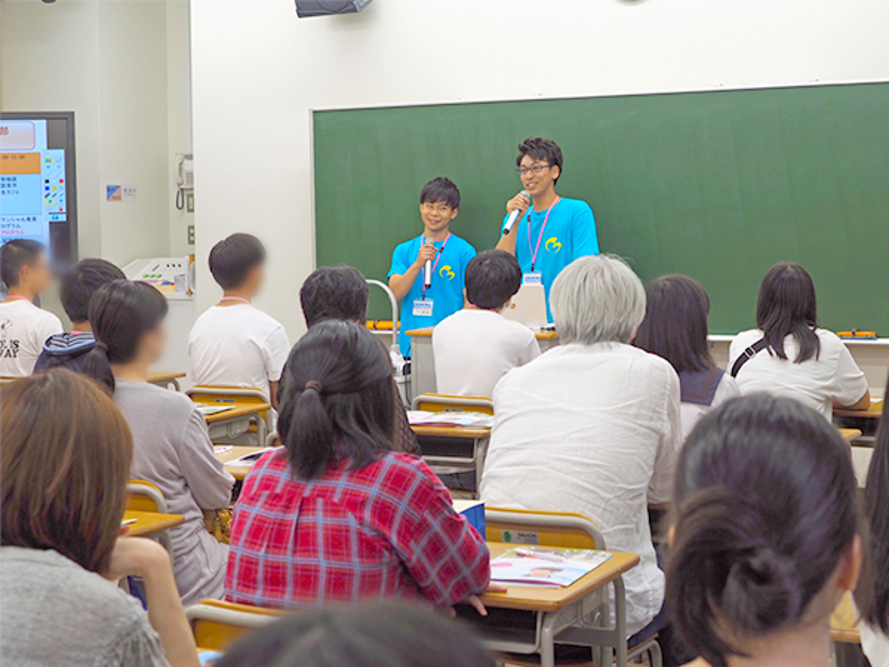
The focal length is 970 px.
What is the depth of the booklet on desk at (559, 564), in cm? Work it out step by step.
Opposite edges: (491, 560), (599, 566)
True size: about 23.2 cm
Size in the image = sqrt((599 - 491)^2 + (566 - 560)^2) = 108 px
Depth = focal length * true size / size in the image = 970 * 23.2 / 108 = 208.4 cm
